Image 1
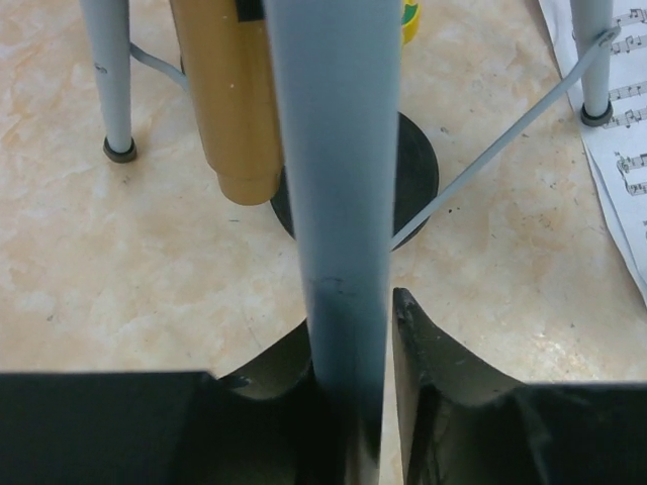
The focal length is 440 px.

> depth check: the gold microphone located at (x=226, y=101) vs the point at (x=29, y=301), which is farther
point at (x=29, y=301)
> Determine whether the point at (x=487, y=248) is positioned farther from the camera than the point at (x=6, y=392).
yes
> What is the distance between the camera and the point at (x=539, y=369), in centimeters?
24.7
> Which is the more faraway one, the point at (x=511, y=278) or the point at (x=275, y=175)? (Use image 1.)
point at (x=511, y=278)
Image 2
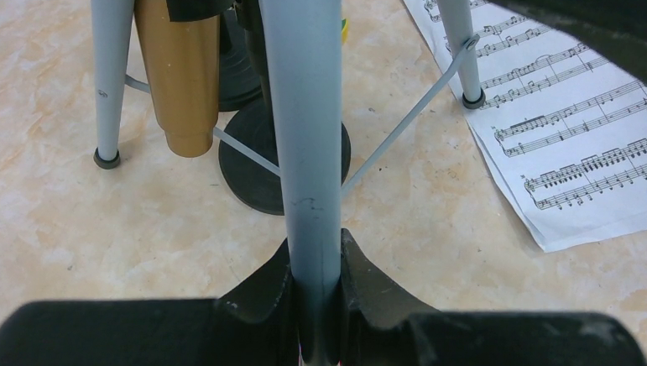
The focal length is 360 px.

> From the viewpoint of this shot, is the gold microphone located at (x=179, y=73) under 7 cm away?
no
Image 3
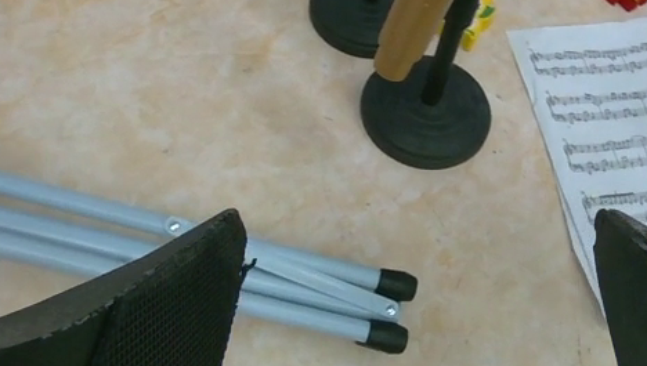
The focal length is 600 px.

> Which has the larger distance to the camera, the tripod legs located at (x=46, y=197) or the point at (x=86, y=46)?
point at (x=86, y=46)
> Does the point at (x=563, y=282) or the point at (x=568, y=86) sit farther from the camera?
point at (x=568, y=86)
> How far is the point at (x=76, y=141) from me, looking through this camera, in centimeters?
48.2
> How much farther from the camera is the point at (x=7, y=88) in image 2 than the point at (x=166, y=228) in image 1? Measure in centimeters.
4.6
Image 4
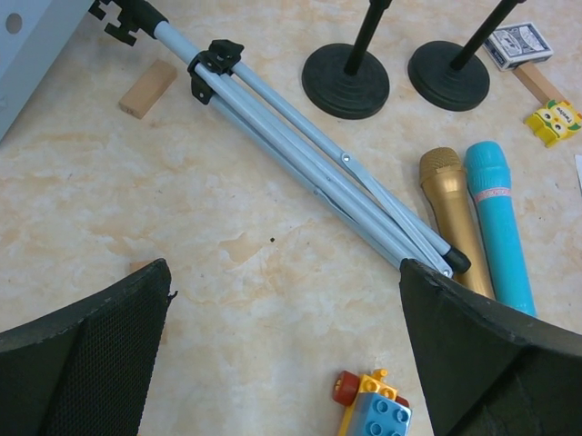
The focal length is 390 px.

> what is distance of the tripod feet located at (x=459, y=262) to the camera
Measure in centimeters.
37.3
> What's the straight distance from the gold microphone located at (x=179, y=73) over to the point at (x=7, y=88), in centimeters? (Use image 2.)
30.9
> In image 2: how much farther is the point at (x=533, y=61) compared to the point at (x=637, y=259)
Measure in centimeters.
6.2
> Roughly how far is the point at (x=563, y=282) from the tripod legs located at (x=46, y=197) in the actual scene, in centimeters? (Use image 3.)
35.7
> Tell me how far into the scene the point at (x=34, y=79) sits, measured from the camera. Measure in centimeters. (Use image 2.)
35.2
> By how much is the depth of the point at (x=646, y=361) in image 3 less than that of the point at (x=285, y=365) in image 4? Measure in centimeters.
24.3
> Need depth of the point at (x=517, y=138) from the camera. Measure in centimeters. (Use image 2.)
32.3
